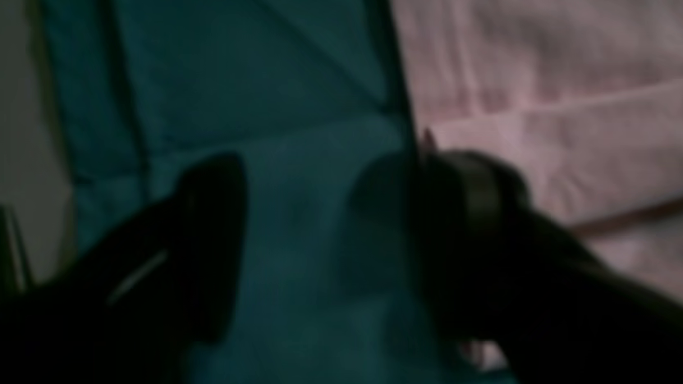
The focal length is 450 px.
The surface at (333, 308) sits 7 inches from the camera.
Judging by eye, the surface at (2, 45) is 7 inches from the camera.
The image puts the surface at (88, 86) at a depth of 7 inches.
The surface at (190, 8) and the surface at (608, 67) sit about 7 inches from each other.
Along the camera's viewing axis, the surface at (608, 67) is 7 inches out.
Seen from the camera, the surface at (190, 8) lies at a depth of 7 inches.
